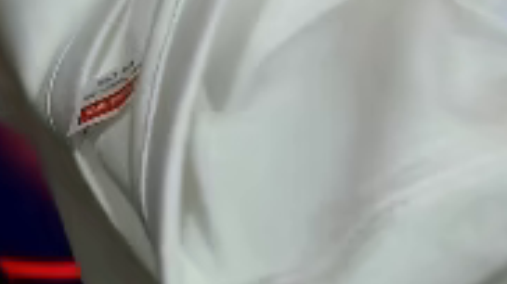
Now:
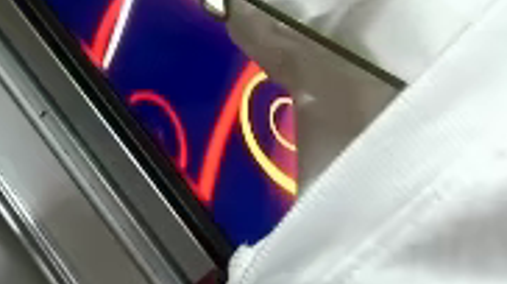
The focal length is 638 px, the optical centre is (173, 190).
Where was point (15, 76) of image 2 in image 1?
out of view
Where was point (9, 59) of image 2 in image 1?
out of view
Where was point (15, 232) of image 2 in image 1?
out of view
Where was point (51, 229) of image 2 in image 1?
out of view
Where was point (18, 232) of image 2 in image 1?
out of view
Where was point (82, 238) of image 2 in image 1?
out of view
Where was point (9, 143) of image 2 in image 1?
out of view
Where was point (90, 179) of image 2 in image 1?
out of view
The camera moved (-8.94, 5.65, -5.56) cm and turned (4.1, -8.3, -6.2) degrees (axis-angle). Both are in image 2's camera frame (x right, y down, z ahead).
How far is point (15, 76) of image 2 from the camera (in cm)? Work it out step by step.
In image 1: out of view, so can't triangulate
Depth by eye ≈ 52.5 cm
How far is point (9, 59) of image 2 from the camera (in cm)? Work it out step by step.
In image 1: out of view, so can't triangulate
Depth by eye ≈ 52.6 cm
